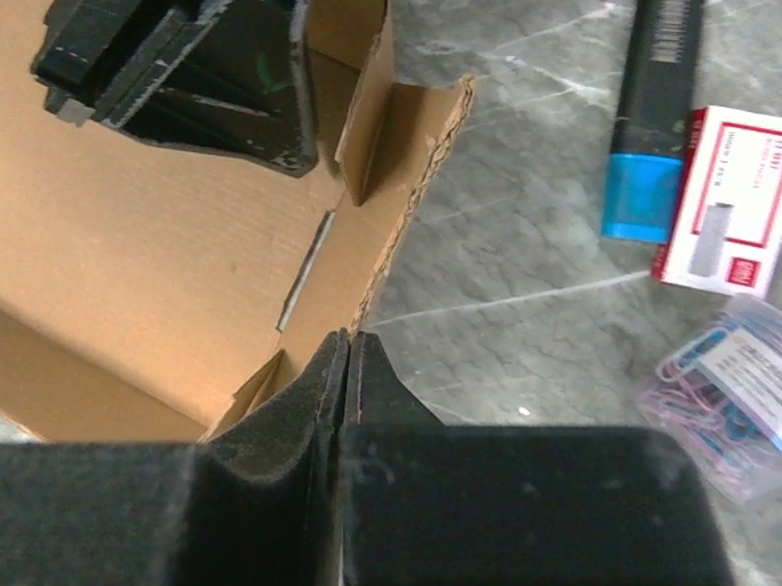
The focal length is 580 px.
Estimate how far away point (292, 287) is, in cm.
25.7
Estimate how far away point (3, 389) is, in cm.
24.5
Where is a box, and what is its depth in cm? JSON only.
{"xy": [750, 148], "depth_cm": 21.2}
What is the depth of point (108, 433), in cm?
24.3
